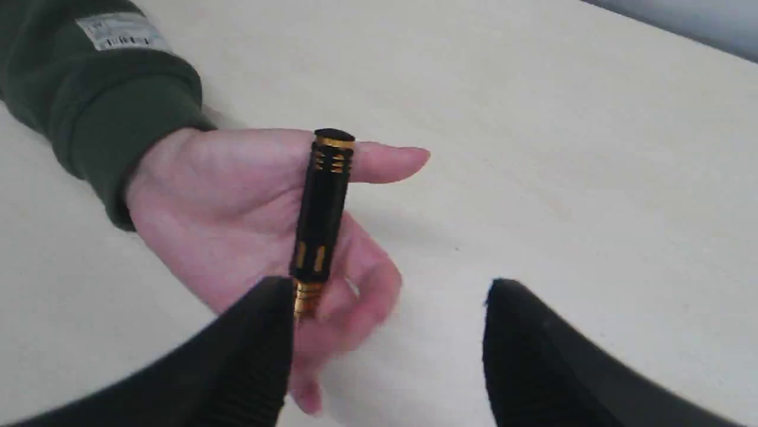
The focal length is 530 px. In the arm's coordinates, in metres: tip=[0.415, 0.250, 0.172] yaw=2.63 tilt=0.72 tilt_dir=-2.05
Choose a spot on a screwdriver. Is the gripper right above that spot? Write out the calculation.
Screwdriver: pixel (323, 214)
Going straight down, the gripper lands at: (389, 363)
Error right in the image: about -0.026 m
Error up in the image: about 0.048 m
Image right, in the arm's axes = (cos(yaw), sin(yaw)) = (cos(2.63), sin(2.63)) = (-0.872, 0.490)
Image up, in the arm's axes = (-sin(yaw), cos(yaw)) = (-0.490, -0.872)
Move = error right * image right + error up * image up = -0.026 * (-0.872, 0.490) + 0.048 * (-0.490, -0.872) = (-0.001, -0.055) m
Goal = tip + move = (0.415, 0.250) + (-0.001, -0.055) = (0.414, 0.195) m
Distance to move = sqrt((-0.001)^2 + (-0.055)^2) = 0.055 m
Lined up (within 0.02 m)? 0.055 >= 0.02, so no
